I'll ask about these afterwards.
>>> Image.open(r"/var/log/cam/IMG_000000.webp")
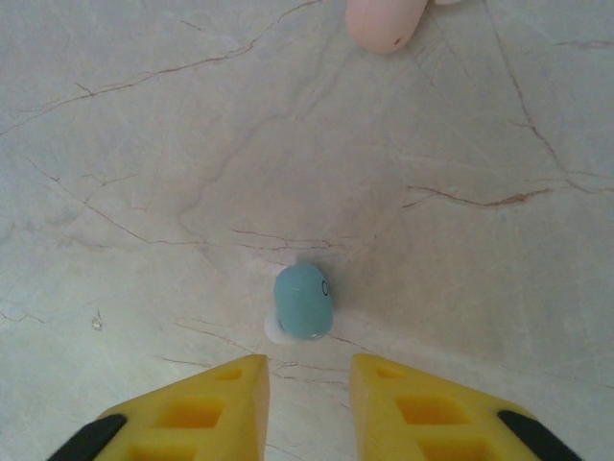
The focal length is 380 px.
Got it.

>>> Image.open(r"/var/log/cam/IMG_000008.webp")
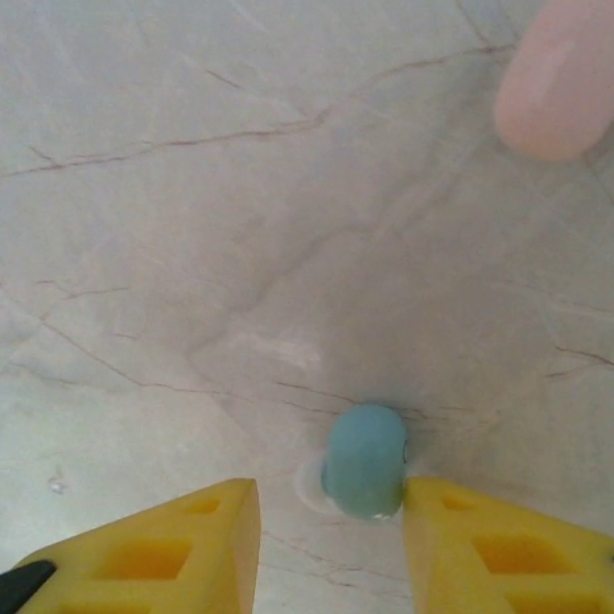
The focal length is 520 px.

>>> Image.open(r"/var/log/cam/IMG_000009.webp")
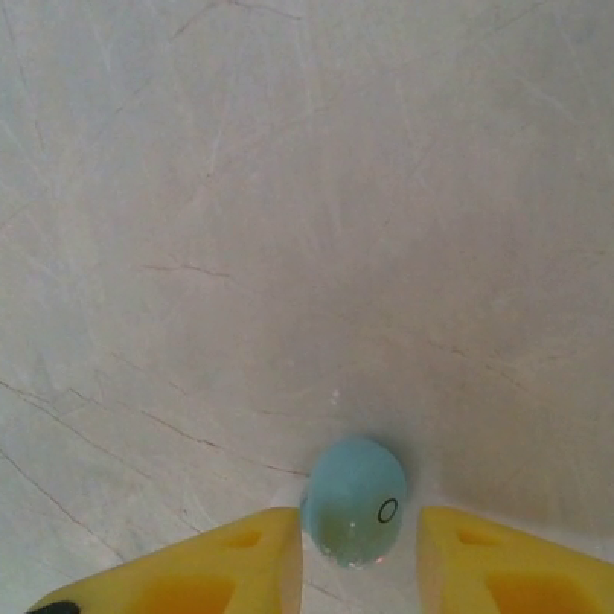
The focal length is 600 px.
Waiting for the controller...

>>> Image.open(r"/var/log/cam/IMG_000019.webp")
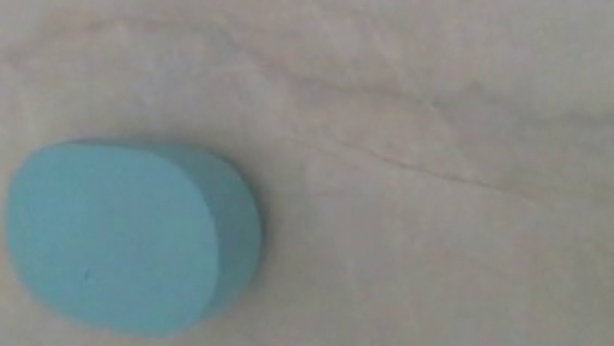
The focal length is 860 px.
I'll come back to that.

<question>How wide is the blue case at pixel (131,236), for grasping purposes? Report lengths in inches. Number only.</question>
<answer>1.6</answer>
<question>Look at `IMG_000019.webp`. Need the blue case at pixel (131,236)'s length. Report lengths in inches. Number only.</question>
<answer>2.4</answer>
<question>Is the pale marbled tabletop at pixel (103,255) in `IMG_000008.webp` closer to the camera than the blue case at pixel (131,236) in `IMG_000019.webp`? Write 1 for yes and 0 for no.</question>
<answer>1</answer>
